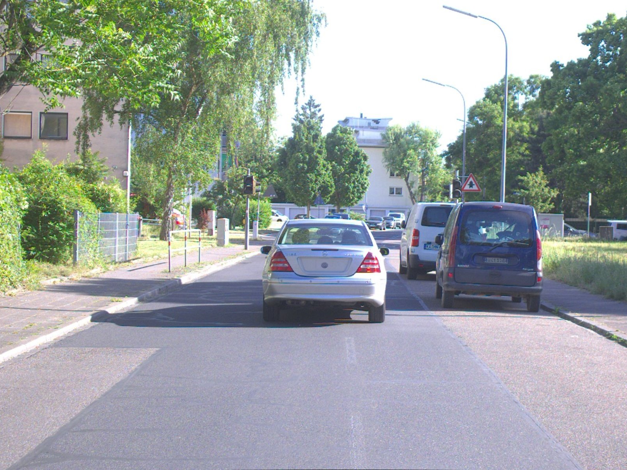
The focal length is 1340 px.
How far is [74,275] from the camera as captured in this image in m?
27.4

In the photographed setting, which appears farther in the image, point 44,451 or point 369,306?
point 369,306

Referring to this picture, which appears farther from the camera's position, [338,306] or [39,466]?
[338,306]

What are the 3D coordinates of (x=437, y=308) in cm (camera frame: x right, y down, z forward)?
(204, 119, 2195)

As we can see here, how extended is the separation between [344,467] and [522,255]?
13.8 m

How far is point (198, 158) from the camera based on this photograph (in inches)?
2022

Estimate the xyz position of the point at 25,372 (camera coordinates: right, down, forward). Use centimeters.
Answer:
(-268, 127, 1256)

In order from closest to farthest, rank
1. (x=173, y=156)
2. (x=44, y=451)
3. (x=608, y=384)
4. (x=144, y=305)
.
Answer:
(x=44, y=451) → (x=608, y=384) → (x=144, y=305) → (x=173, y=156)

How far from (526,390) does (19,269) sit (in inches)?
495

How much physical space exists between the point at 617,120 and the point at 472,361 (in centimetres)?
5511

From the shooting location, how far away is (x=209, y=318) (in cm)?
1894

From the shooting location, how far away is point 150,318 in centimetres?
1877

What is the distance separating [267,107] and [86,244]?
2553 cm

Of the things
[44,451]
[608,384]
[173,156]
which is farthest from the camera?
[173,156]

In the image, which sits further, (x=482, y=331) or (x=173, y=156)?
(x=173, y=156)

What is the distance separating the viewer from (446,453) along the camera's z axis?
8589 millimetres

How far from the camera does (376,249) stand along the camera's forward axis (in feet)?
56.5

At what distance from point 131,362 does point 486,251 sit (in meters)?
9.49

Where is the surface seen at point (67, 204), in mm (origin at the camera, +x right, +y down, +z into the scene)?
(-5223, -637, 28578)

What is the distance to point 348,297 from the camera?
17.2 metres

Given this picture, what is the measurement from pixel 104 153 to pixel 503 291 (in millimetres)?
40624

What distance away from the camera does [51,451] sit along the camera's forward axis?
27.5 ft

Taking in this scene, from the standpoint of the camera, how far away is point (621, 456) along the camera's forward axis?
8757mm
